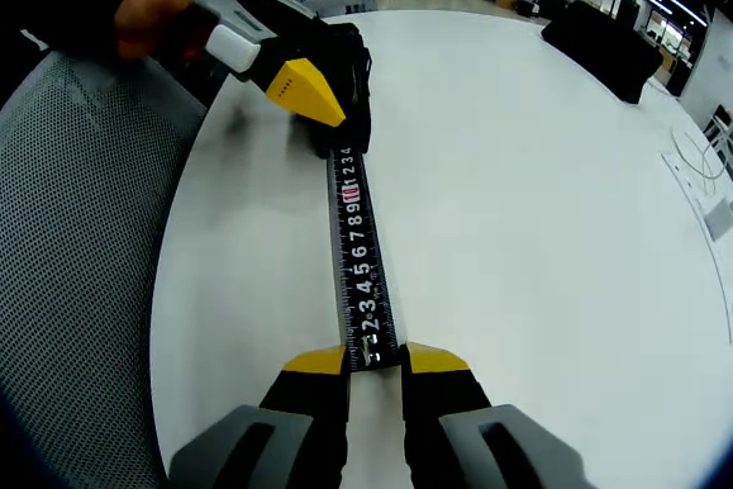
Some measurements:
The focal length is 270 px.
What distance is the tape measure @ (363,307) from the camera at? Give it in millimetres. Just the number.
125
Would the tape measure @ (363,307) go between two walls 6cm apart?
Yes.
